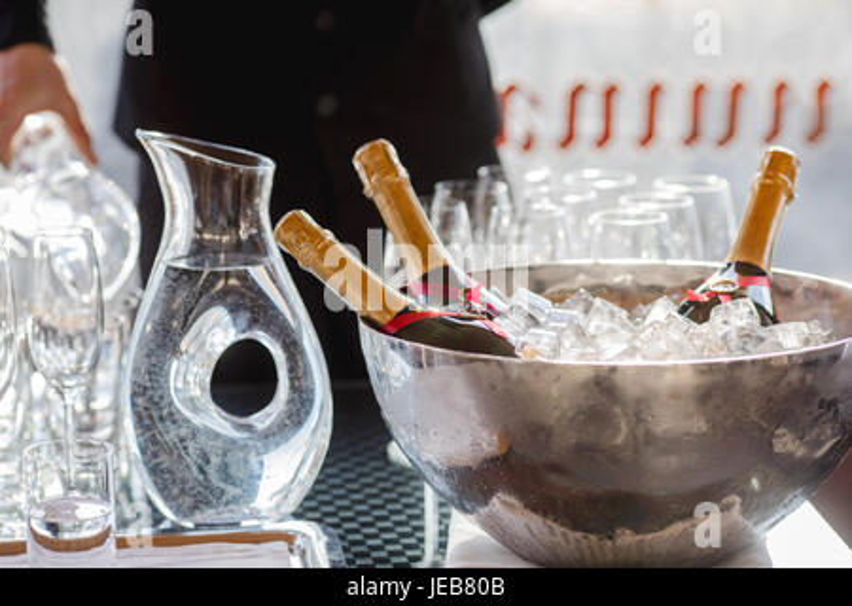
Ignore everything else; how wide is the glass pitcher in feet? 0.4
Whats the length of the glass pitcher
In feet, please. 0.9
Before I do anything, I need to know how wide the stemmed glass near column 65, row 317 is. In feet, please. 0.2
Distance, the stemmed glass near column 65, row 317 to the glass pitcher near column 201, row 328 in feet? 0.4
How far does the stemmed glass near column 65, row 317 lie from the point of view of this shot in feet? 4.2
